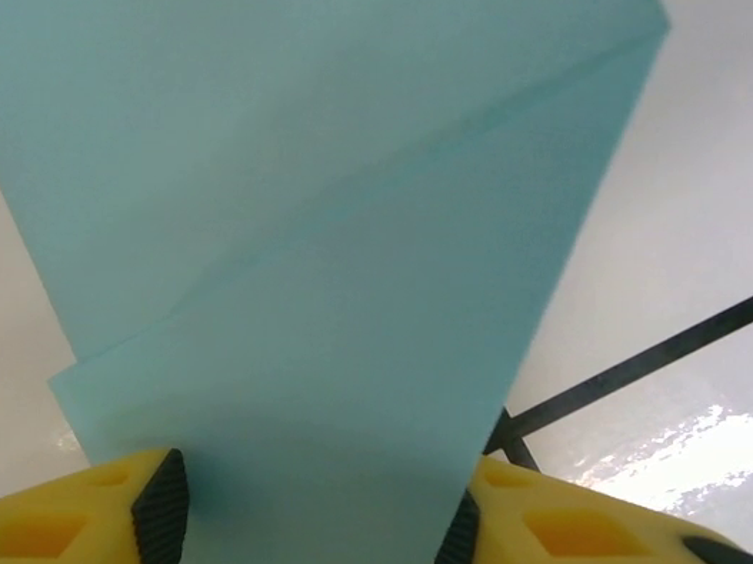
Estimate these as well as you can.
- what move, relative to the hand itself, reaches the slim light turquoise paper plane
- 2mm to the left / 45mm up / 32mm forward
